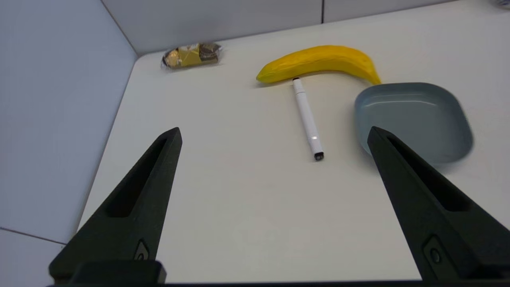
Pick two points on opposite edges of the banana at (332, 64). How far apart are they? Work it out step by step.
Actual span ≈ 17.0 cm
Edge pixels: (267, 64), (373, 65)
Span in the image = √((373 − 267)² + (65 − 64)²) = 106 px
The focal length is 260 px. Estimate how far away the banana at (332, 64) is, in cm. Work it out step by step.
Distance = focal length × actual span / span in the image = 260 × 17.0 / 106 = 41.7 cm
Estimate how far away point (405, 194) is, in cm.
9.2
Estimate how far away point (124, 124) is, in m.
0.465
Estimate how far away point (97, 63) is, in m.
0.454
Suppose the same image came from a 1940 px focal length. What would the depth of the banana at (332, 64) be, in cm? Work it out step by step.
Distance = focal length × actual span / span in the image = 1940 × 17.0 / 106 = 311.1 cm
